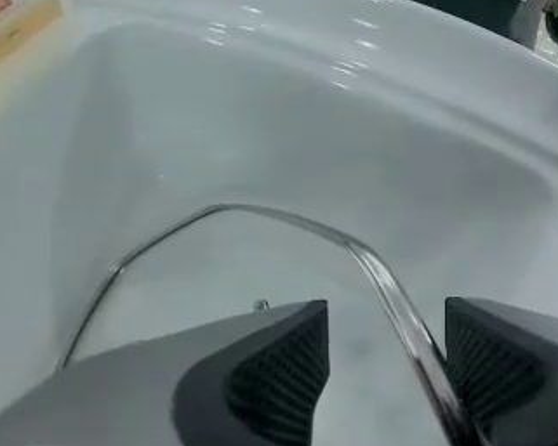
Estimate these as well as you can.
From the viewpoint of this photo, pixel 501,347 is 5.5 cm away.
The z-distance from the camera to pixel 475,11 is 26.2 cm.
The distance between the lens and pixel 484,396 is 6.6 cm.
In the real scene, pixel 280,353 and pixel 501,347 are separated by 6.9 cm, point to point.
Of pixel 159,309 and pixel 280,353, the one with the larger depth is pixel 159,309.
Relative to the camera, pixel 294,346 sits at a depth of 9.4 cm.
